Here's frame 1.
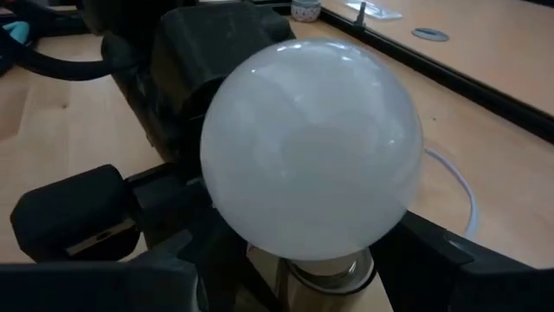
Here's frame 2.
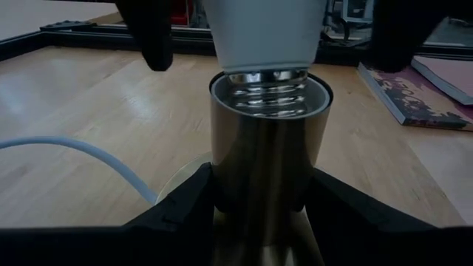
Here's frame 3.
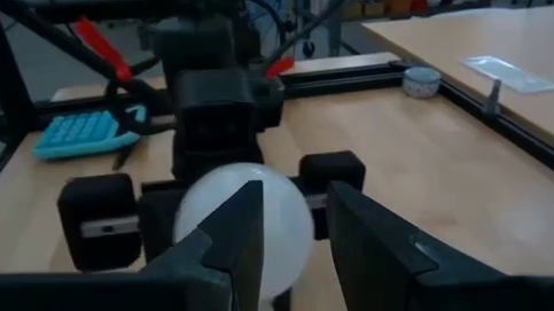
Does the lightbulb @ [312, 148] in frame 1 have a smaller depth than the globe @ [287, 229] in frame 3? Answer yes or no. yes
